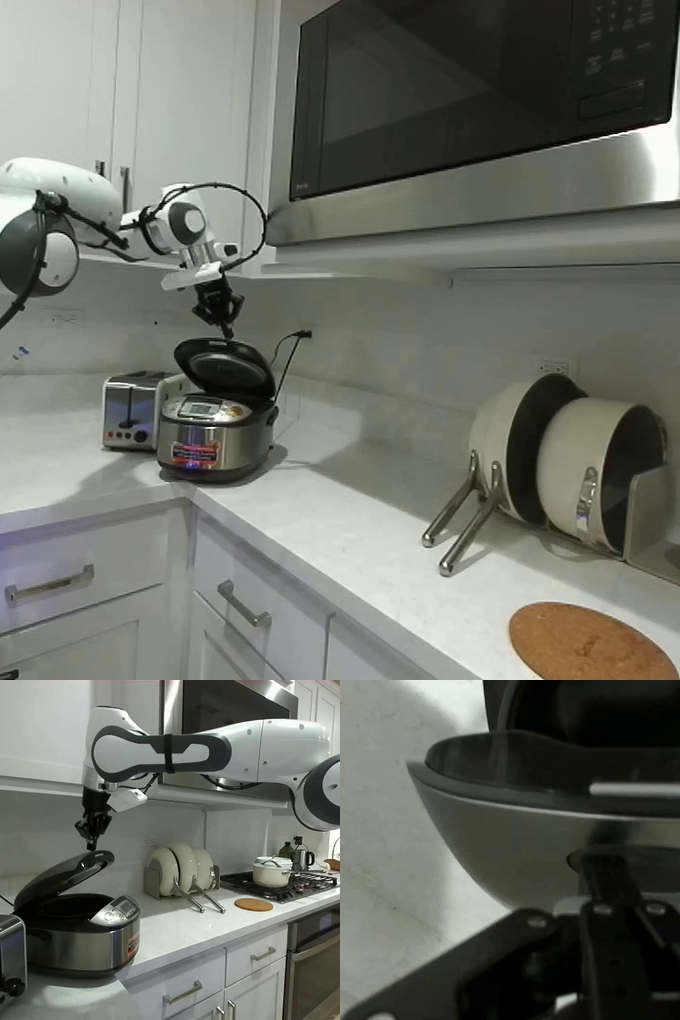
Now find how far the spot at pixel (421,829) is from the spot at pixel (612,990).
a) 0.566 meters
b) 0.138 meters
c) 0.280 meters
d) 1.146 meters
a
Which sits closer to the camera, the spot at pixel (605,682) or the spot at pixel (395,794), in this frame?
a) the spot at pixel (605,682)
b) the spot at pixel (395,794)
a
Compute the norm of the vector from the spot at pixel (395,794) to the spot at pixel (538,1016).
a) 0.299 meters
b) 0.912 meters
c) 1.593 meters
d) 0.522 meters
d
